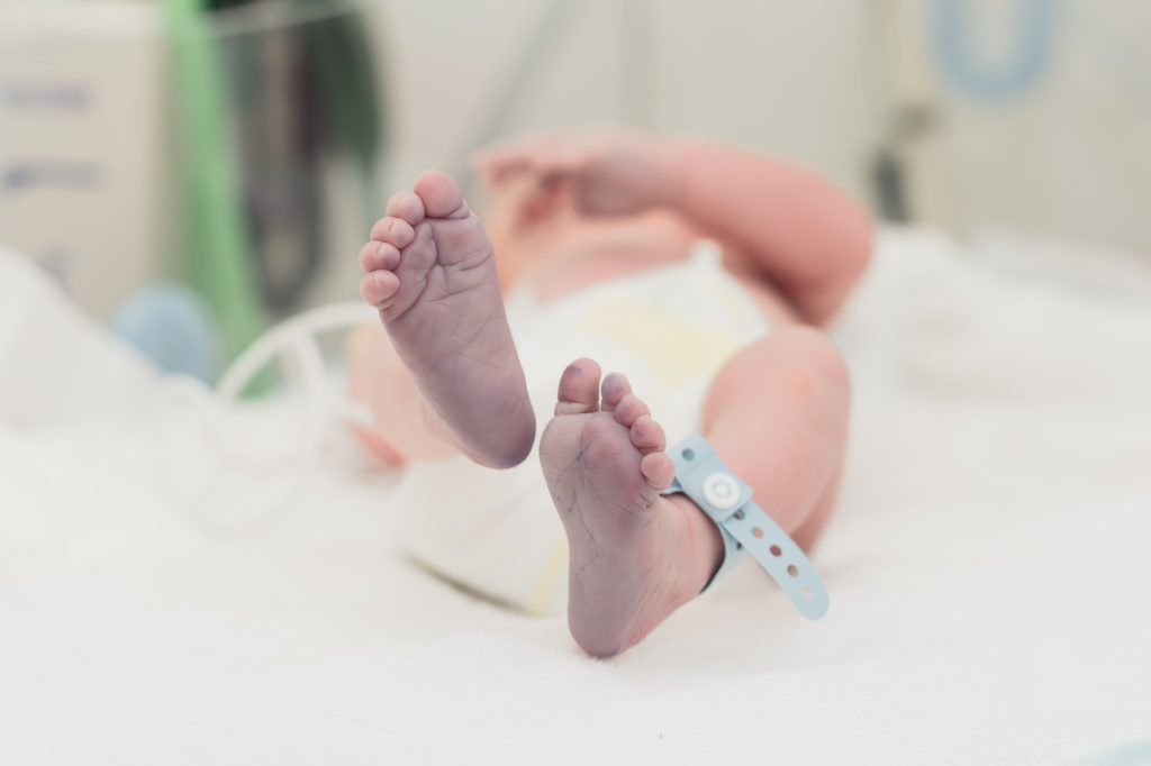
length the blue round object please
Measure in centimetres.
5.4
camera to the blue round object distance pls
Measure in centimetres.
74.3
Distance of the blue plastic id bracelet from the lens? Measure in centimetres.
40.5
